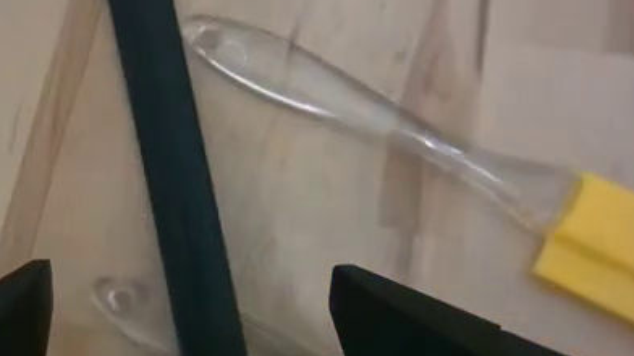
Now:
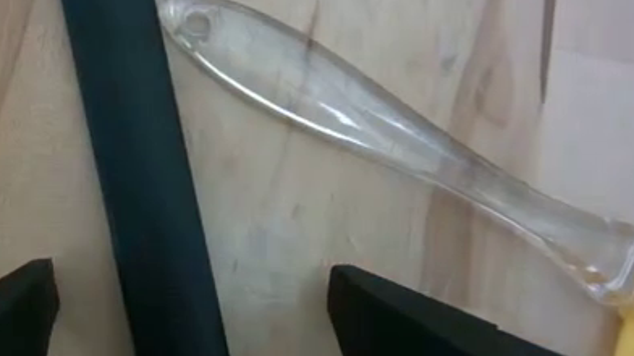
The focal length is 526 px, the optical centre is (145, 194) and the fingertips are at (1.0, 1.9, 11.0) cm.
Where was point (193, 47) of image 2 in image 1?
[206, 54]
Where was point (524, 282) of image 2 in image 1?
[466, 215]
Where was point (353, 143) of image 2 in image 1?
[327, 116]
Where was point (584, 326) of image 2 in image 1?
[517, 250]
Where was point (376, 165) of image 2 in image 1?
[344, 132]
